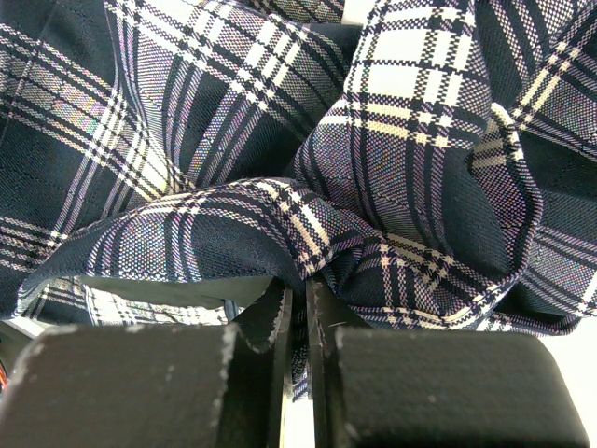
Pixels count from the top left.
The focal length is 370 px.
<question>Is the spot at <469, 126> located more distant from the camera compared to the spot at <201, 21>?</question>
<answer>no</answer>
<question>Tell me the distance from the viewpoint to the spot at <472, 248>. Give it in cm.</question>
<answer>14.3 cm or so.</answer>
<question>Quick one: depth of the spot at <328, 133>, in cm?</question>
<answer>That's 14.6 cm.</answer>
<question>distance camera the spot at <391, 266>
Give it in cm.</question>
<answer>Somewhere near 14.6 cm.</answer>
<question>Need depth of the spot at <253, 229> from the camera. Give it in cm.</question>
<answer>The camera is 13.8 cm from the spot at <253, 229>.</answer>
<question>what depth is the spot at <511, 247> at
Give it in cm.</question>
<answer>Close to 14.5 cm.</answer>
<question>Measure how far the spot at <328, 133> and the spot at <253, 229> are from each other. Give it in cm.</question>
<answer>4.7 cm or so.</answer>
